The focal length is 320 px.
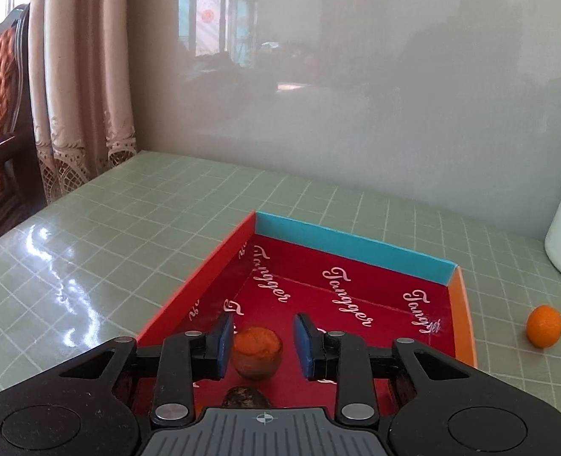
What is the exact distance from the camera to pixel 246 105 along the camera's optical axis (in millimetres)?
484

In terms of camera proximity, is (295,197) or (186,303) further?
(295,197)

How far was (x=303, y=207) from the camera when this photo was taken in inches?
15.17

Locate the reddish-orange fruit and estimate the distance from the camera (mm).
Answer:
[256,352], 168 mm

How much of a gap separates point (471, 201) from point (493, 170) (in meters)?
0.060

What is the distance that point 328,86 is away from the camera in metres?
0.426

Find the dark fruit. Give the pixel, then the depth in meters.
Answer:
[246, 396], 0.138 meters

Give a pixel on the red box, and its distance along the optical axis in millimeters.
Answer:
(349, 244), 237 millimeters

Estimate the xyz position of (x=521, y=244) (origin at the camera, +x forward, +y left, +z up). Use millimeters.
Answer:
(356, -345, -19)

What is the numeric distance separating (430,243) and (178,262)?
27.5 cm

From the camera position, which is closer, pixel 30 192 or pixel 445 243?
pixel 445 243

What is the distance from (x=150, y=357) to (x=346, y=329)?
0.558 ft

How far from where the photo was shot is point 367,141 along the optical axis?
44.3 centimetres

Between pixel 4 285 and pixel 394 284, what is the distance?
14.06 inches

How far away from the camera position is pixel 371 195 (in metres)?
0.426

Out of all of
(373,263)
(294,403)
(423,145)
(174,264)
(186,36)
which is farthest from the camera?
(186,36)

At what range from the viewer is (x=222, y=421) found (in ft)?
0.182

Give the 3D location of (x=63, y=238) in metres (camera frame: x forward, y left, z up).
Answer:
(0.291, 0.239, -0.009)

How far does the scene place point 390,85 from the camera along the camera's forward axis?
1.292 ft

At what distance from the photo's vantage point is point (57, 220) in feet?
1.042
